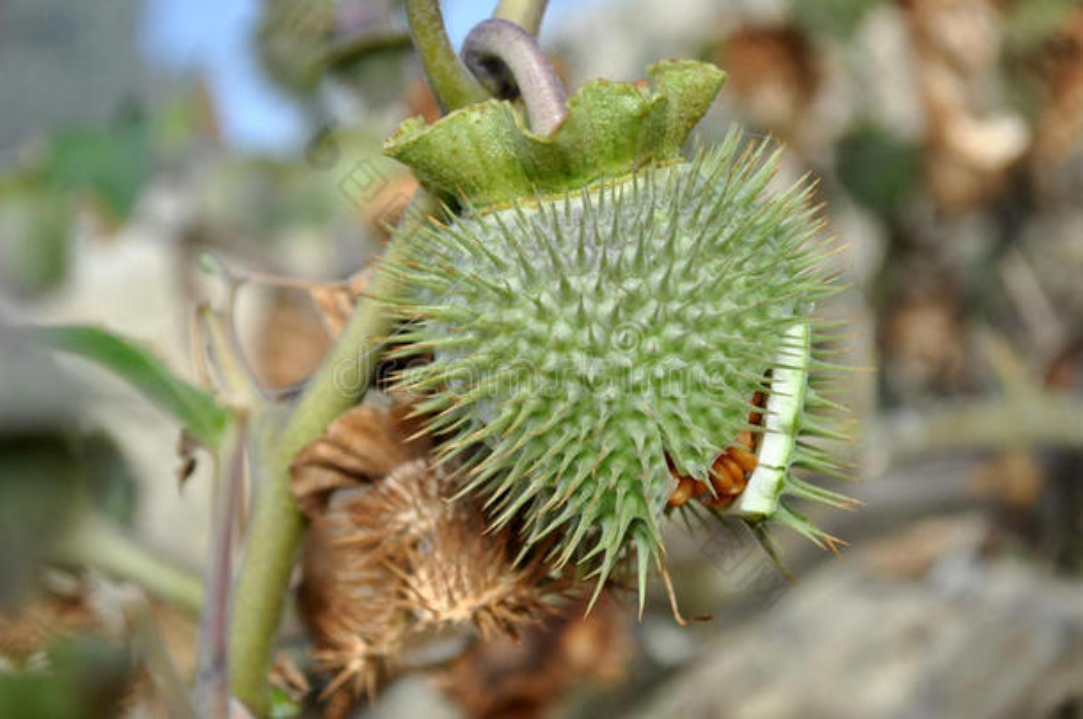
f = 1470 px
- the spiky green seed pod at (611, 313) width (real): 1.7 in
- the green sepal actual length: 1.2 in
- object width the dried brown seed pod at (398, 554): 1.1 in
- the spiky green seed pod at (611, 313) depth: 5.3 in
